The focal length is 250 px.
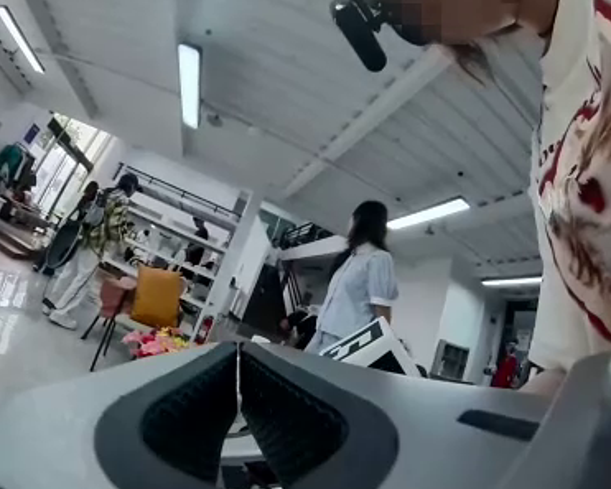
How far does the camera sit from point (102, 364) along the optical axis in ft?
4.618

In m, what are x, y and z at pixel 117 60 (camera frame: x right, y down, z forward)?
(-2.159, -2.284, 1.963)

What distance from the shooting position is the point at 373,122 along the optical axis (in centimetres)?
221.8

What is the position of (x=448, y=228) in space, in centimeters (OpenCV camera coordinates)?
(217.6, -21.5, 371.6)

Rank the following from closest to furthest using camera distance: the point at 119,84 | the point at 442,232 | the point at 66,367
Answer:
1. the point at 66,367
2. the point at 119,84
3. the point at 442,232

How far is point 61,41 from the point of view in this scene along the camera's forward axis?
5.166ft

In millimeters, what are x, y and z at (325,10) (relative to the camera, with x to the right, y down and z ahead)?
(254, -1680, 1415)

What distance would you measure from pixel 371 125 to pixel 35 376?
324.2 centimetres

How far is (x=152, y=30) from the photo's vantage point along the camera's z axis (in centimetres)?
161.3

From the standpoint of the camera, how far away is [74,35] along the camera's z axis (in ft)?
4.997

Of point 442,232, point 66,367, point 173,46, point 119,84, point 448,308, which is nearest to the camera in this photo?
point 66,367

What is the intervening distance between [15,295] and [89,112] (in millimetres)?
3466

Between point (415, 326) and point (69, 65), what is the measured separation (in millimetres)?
7355

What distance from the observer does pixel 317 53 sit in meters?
1.794

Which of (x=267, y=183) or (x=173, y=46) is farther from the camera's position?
(x=267, y=183)

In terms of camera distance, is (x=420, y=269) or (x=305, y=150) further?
(x=420, y=269)

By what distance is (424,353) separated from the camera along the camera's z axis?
4.432 meters

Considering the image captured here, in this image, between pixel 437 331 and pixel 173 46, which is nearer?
pixel 173 46

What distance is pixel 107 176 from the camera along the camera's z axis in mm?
3932

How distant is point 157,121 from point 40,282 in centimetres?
293.8

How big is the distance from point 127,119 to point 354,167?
3.791 metres

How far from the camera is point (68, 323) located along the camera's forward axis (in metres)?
1.578

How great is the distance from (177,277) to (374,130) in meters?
2.431
